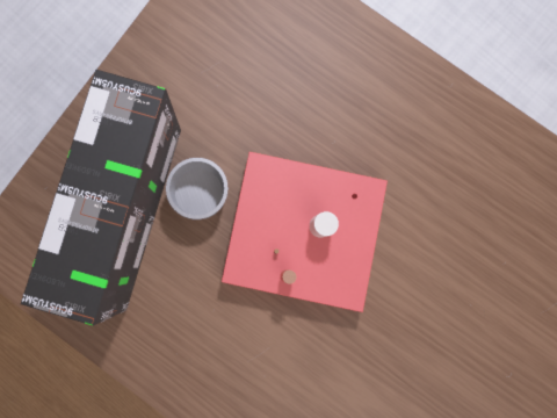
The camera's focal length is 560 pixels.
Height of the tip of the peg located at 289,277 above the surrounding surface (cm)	2.6
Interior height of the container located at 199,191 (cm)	3.1
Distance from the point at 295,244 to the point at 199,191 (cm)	10.5
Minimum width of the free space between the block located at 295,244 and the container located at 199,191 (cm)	1.2
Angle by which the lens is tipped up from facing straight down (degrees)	7
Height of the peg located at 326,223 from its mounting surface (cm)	3.3
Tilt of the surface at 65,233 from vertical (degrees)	90
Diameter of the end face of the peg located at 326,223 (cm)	2.1
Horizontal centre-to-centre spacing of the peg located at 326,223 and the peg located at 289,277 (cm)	5.5
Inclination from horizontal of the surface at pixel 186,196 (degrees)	0
